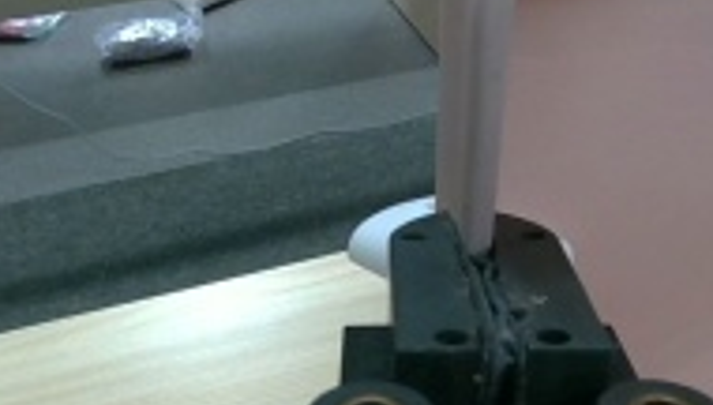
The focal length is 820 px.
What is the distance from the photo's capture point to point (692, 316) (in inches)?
7.43

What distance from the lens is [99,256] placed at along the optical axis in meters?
1.43

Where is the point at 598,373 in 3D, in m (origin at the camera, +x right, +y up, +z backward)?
(0.023, -0.016, -0.077)

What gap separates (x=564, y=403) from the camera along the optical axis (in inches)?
3.04

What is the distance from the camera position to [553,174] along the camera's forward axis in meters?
0.16

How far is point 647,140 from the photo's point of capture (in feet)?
0.54

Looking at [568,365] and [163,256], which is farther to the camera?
[163,256]

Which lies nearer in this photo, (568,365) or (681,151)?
(568,365)

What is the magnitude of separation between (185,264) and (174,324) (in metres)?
1.00

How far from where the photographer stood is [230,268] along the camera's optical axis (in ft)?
4.54

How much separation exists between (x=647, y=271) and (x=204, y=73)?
1.83m

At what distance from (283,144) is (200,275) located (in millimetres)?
402

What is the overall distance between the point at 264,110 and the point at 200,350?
1.41 m

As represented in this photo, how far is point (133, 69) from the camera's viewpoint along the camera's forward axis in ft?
6.46

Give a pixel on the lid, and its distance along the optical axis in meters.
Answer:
[489, 58], 0.094 meters

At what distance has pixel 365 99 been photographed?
1802 millimetres

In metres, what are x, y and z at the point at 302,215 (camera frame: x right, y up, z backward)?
(-0.096, -0.025, -1.484)

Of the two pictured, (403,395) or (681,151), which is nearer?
(403,395)
